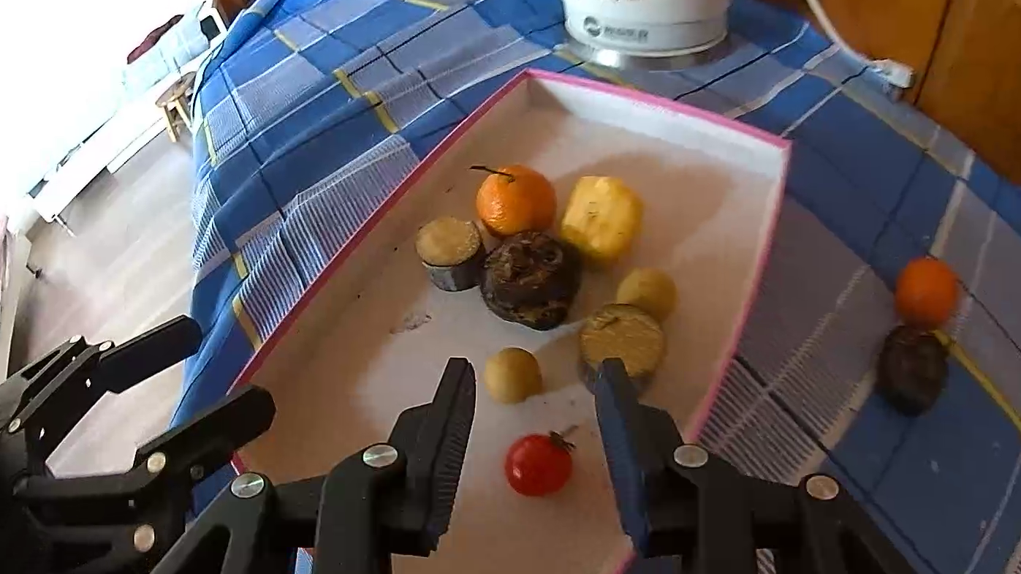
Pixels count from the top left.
Q: If you stretched a string from the dark fruit located at column 529, row 286 straight to the tray located at column 517, row 572, how long would it be? (Unit: mm)
A: 125 millimeters
Q: Determine the physical width of the dark fruit located at column 529, row 286. (Unit: mm)
A: 45 millimeters
Q: Would you say the small round tan-yellow fruit located at column 513, row 378 is wider than 10 millimeters? Yes or no?
A: yes
Q: For a two-finger grasp, how wide is the small yellow fruit located at column 602, row 216? (Unit: mm)
A: 39 millimeters
Q: distance from camera to the dark fruit located at column 529, row 286? (Unit: mm)
A: 199 millimeters
